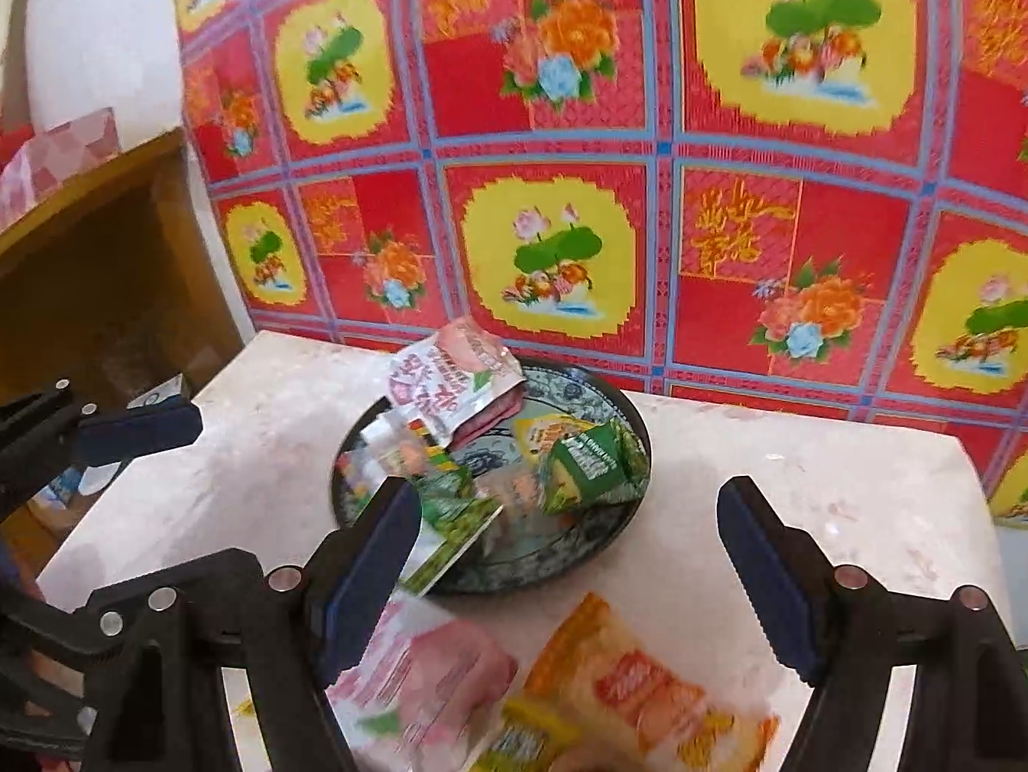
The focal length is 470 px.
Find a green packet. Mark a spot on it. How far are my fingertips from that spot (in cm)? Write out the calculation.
Where the fingertips would meet: pixel (576, 485), depth ≈ 12.9 cm
Green packet: pixel (593, 466), depth ≈ 19.9 cm
Ahead = object depth − fingertip depth = 19.9 − 12.9 = 7.0 cm
Right of the fingertips ≈ 0.8 cm
Down from the fingertips ≈ 1.1 cm
Total distance = √(ahead² + right² + down²) = √(7.0² + 0.8² + 1.1²) = 7.1 cm
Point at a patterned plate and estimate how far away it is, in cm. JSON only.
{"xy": [551, 545], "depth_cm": 20.8}
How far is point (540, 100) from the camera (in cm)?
23.1
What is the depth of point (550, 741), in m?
0.125
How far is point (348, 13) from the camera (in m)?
0.218
